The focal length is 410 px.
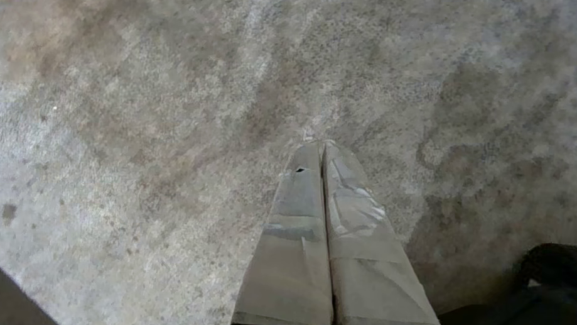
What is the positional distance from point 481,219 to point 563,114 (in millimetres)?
167

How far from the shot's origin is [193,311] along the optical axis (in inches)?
21.89

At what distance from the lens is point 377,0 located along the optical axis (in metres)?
0.511

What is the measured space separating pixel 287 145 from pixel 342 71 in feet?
0.383

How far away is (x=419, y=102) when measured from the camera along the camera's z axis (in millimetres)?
525

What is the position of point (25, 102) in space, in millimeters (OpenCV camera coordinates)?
(-347, -78, 525)

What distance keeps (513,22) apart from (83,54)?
1.787ft

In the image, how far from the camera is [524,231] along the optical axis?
54.5cm

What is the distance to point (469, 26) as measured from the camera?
1.686 feet

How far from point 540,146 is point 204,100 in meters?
0.440

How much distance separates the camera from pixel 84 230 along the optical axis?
543mm

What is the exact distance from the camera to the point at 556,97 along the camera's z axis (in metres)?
0.524

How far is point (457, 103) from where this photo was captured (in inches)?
20.66

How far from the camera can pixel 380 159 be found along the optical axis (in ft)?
1.751

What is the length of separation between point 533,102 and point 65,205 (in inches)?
24.85

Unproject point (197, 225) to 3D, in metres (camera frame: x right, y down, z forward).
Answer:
(-0.124, 0.086, 0.542)

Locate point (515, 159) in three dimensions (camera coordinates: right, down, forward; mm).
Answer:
(295, -3, 533)

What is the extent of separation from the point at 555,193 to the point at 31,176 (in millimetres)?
699
